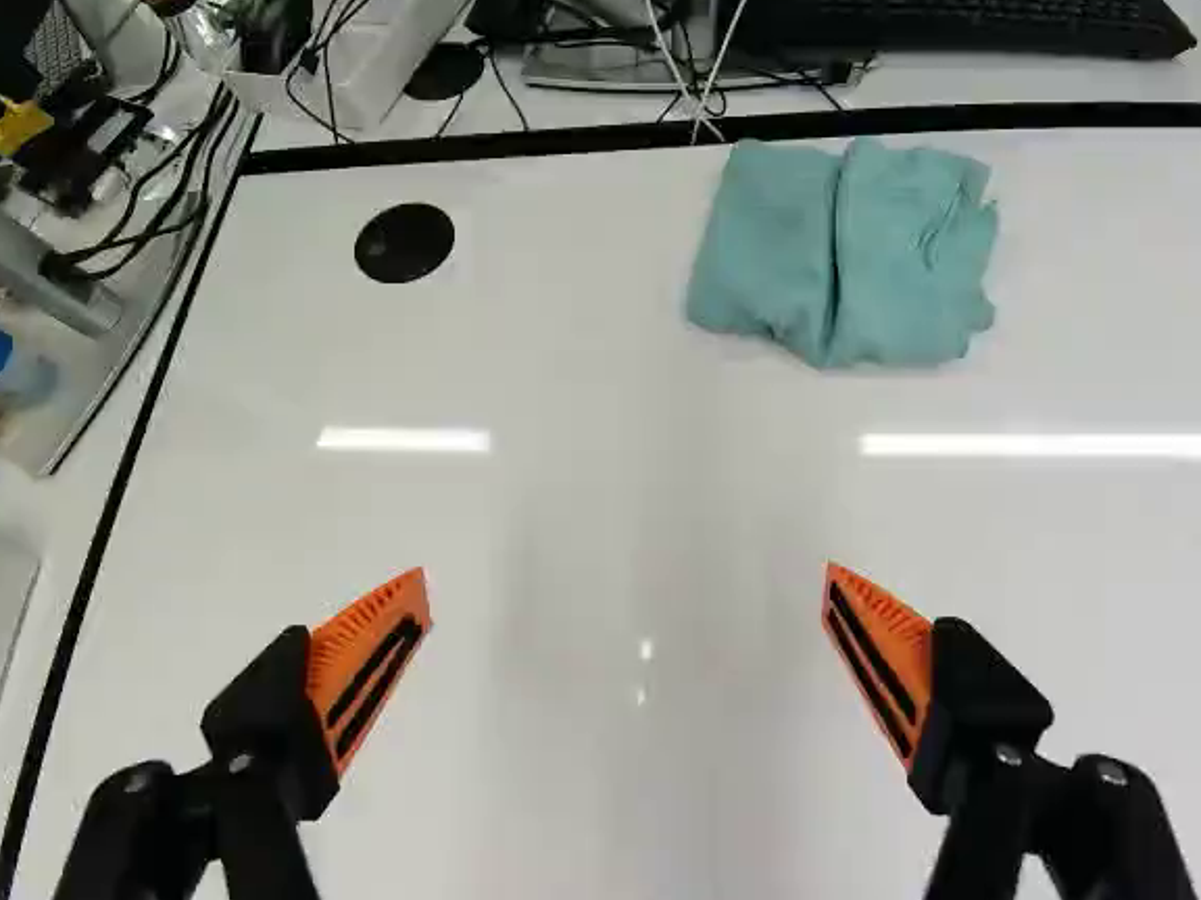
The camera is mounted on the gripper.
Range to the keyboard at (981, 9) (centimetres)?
43.8 cm
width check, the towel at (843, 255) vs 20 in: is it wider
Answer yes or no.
no
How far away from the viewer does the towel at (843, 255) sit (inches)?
14.4 in
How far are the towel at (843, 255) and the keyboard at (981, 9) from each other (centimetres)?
31.9 cm
